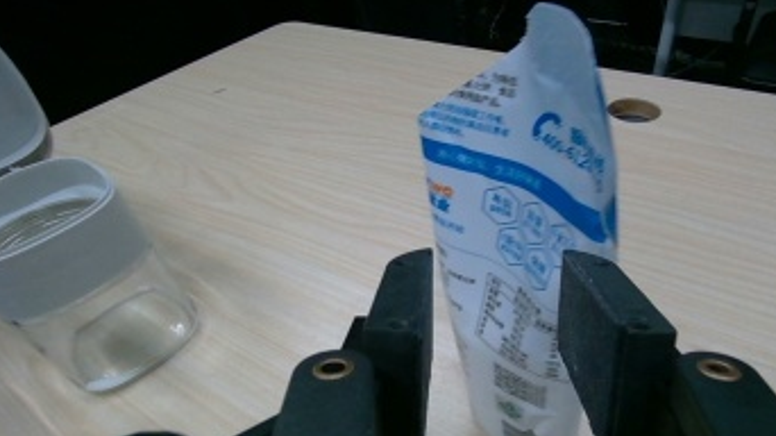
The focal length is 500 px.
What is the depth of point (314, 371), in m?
0.069
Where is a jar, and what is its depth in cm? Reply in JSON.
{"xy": [78, 282], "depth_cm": 23.0}
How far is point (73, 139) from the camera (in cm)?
50.2
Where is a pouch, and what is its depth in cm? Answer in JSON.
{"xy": [520, 166], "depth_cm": 13.8}
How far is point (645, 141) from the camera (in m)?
0.427
